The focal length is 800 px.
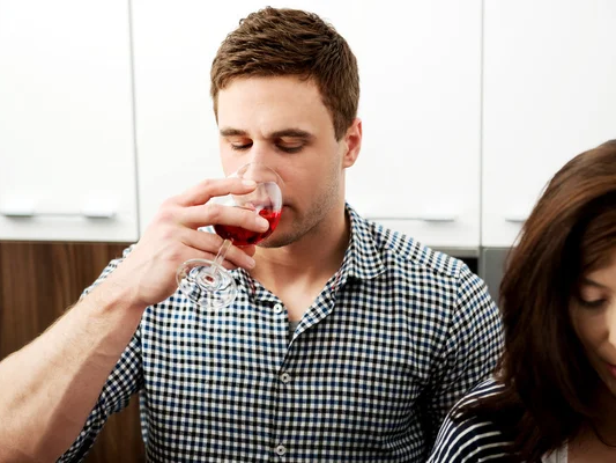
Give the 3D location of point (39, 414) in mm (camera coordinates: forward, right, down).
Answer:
(1155, -389, 266)

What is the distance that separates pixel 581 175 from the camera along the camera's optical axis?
83 centimetres

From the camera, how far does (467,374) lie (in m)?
1.35

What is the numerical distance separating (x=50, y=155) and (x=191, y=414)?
852 mm

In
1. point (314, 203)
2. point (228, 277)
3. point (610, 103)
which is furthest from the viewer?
point (610, 103)

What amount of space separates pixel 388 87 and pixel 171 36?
0.51 metres

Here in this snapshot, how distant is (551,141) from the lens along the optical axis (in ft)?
5.81

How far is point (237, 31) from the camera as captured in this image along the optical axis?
1.34m

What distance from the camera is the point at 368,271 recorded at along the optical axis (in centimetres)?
137

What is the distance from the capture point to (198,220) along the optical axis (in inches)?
42.1

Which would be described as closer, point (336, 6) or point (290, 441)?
point (290, 441)

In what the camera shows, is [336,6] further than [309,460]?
Yes

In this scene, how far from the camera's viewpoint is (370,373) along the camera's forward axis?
133 centimetres

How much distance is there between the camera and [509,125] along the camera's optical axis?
1775 mm

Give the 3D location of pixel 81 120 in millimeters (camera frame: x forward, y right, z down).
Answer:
(1882, -536, -261)

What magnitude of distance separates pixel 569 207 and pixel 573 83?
3.38 feet

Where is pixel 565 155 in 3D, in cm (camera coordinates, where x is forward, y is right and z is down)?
(177, 57, -17)

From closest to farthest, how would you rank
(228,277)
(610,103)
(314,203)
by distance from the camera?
(228,277), (314,203), (610,103)

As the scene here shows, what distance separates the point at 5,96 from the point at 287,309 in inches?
38.8

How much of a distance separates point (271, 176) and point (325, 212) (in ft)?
0.77

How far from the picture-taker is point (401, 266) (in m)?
1.41

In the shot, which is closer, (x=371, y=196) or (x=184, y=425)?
(x=184, y=425)

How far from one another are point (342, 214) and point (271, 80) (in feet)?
0.97
